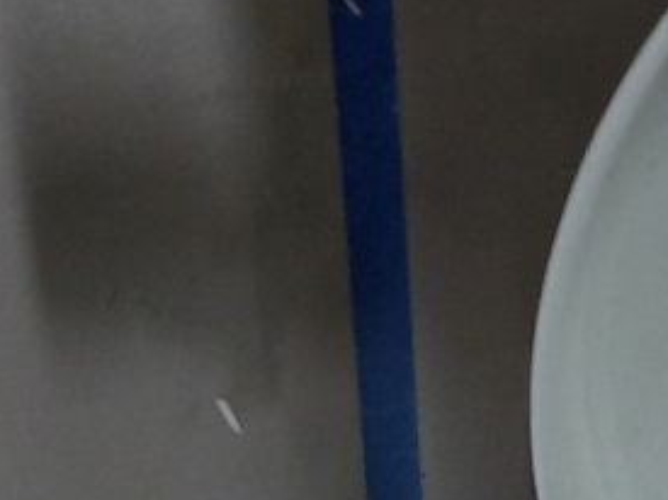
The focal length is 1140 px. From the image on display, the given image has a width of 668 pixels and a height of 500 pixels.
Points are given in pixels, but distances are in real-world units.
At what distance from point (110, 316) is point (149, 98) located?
0.040 meters

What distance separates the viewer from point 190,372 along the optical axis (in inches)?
8.27

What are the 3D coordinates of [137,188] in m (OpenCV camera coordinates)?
(-0.033, -0.011, 0.196)

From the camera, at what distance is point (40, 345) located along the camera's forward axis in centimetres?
20.6

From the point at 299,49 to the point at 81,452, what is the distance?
3.33 inches

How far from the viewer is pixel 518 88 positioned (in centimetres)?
19.1

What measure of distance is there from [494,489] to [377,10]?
98 mm

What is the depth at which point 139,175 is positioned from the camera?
195 mm

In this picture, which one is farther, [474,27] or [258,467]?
[258,467]

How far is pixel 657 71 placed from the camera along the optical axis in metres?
0.165

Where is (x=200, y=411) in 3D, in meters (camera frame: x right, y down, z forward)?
(-0.024, 0.029, 0.213)

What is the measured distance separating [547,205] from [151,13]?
2.98 inches

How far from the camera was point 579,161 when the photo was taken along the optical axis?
0.198 metres

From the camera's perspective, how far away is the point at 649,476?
21.4 centimetres

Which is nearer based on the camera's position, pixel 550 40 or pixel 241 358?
pixel 550 40

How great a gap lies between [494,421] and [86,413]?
0.075m

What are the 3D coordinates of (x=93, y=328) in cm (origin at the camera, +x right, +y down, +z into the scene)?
(-4.1, 1.4, 20.5)

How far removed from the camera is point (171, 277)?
202 mm

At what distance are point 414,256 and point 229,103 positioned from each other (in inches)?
1.67

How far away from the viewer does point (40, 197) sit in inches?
7.70
